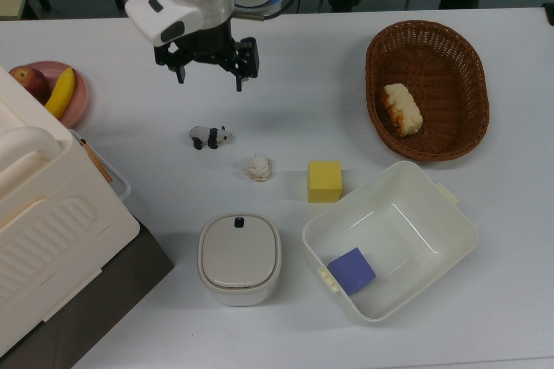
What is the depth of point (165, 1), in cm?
53.1
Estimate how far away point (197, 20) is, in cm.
54.4
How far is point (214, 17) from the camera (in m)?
0.552
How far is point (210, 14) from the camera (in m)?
0.546
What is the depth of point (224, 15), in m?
0.565
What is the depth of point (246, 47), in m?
0.641
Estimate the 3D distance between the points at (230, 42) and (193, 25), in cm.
9.4
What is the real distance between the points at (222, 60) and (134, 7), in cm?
15.1
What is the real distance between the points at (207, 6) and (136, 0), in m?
0.086
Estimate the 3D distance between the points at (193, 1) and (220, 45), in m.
0.098
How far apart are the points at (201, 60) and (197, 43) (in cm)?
7.6
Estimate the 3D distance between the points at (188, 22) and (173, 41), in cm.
11.6
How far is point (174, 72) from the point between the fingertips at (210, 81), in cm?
5.8
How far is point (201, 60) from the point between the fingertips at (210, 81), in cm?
6.7
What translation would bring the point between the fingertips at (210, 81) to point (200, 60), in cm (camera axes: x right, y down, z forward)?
-0.4, -1.7, -6.6
